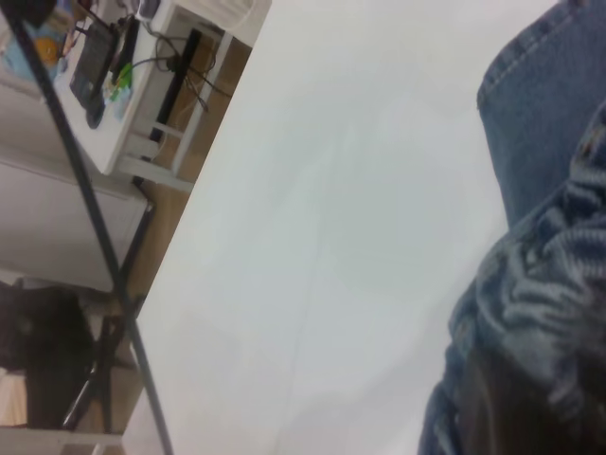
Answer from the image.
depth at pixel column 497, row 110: 0.398m
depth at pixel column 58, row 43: 2.150m
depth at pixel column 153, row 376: 0.748m
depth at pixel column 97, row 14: 1.835m
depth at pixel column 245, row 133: 0.703m
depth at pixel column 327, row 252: 0.526m
